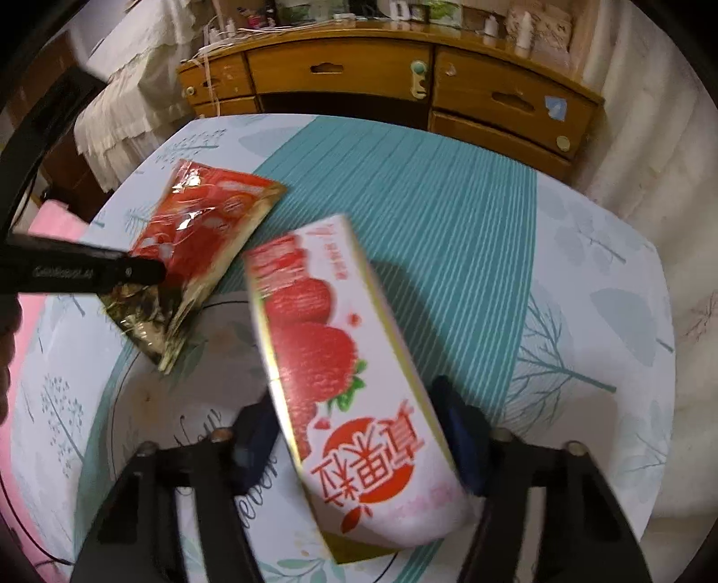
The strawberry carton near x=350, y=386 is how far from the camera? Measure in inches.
about 3.4 in
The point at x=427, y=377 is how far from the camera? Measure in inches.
about 5.0 in
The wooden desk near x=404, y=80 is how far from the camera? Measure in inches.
about 16.3 in
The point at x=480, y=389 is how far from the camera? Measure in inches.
about 4.8 in
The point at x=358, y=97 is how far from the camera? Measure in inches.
about 19.4 in
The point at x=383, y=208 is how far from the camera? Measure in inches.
about 6.8 in
